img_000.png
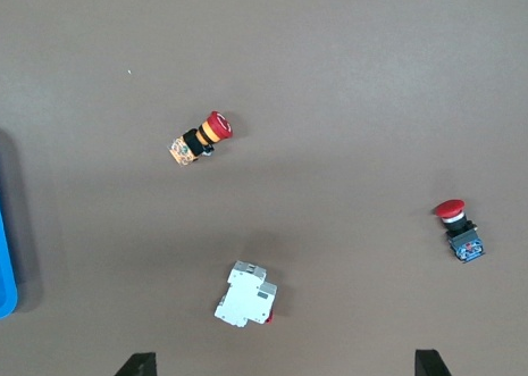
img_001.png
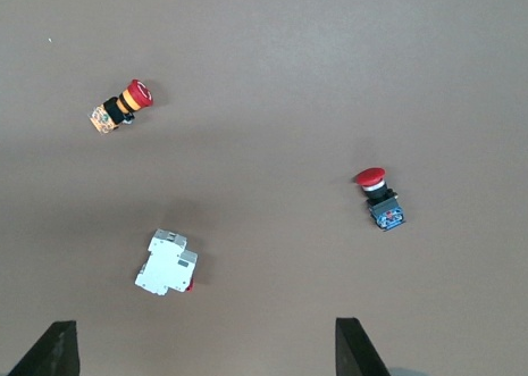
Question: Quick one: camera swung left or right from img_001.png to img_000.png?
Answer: left

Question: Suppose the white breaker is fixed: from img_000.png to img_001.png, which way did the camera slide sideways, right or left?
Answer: right

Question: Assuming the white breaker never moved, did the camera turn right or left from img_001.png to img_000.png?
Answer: left

